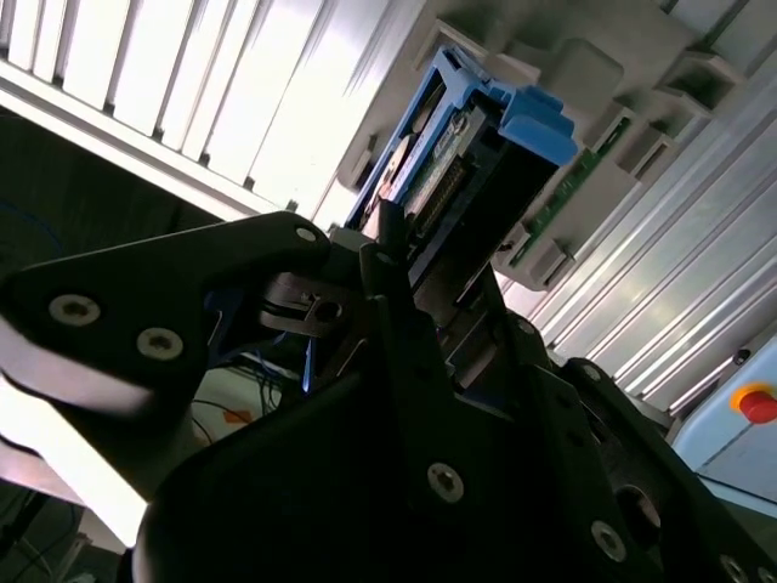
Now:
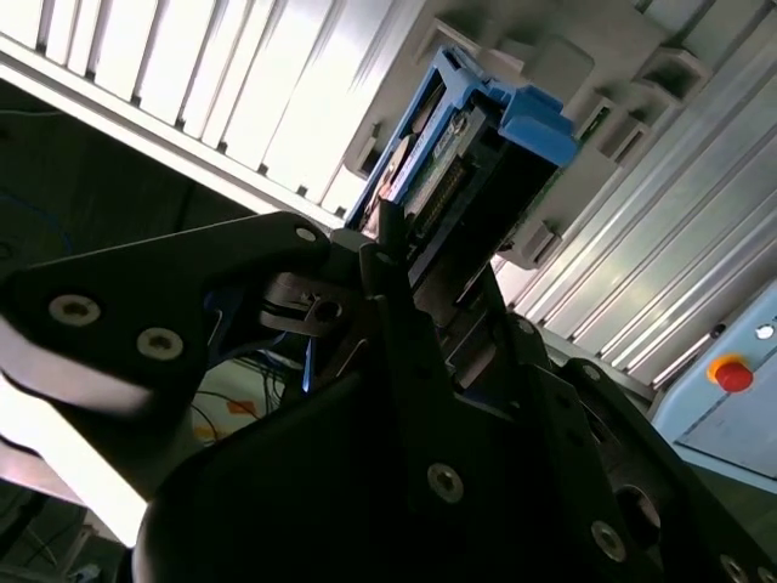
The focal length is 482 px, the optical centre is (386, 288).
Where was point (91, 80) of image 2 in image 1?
[59, 87]
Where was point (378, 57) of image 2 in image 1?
[375, 59]
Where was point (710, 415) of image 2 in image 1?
[732, 446]
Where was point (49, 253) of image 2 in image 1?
[39, 259]
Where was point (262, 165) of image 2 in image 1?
[249, 179]
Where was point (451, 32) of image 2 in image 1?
[454, 34]
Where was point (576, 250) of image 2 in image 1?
[589, 270]
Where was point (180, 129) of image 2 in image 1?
[158, 140]
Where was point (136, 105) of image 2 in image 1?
[109, 113]
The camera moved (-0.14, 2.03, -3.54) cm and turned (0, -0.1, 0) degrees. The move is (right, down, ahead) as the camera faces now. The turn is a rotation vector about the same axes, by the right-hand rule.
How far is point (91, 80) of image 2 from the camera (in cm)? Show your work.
Match in image 1: (59, 87)
Lens distortion: small
Corrected for the turn = (59, 87) rotated by (0, 0.1, 0) degrees = (60, 87)
Parallax in x = 60 - 91 = -31 px
Pixels from centre = 60 - 386 = -326 px
Depth = (focal length × move right - pixels from centre × move ahead) / parallax = (482 × (-0.14) - (-326) × (-3.54)) / (-31) = (-67.48 - 1154.04) / (-31) = -1221.52 / (-31) = 39.4 cm
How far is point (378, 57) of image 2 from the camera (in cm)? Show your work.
Match in image 1: (375, 59)
Lens distortion: small
Corrected for the turn = (375, 59) rotated by (0, 0.1, 0) degrees = (376, 59)
Parallax in x = 376 - 378 = -2 px, too small to triangulate
Depth ≈ 38.0 cm
